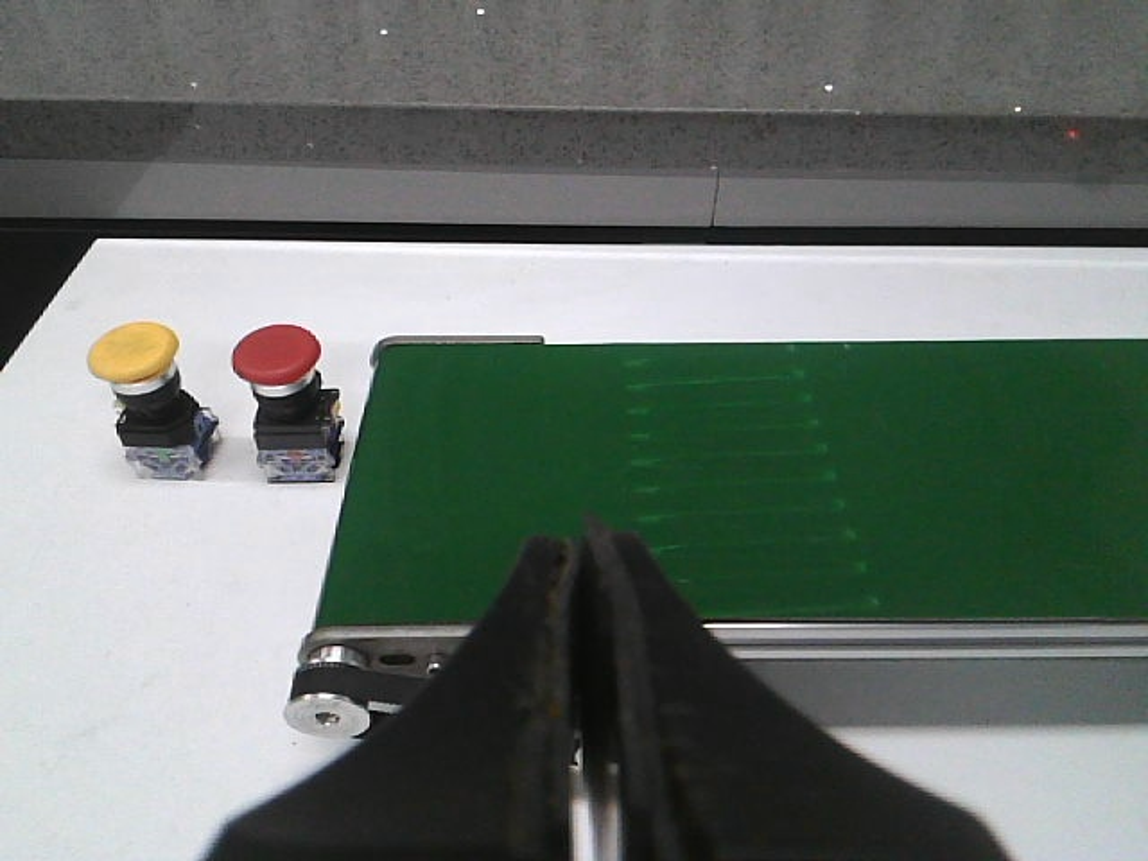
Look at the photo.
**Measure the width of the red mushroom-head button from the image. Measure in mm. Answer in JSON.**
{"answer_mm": 37}

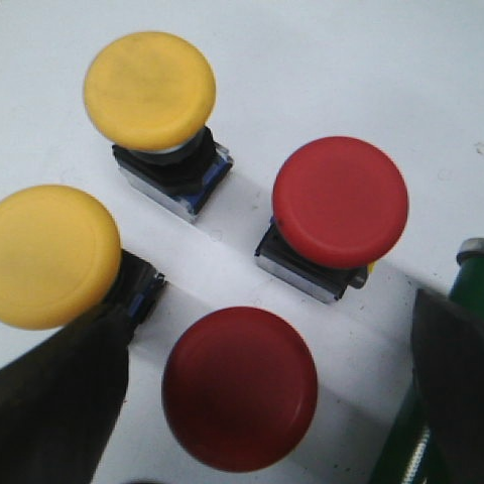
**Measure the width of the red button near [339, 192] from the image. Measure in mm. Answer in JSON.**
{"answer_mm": 37}

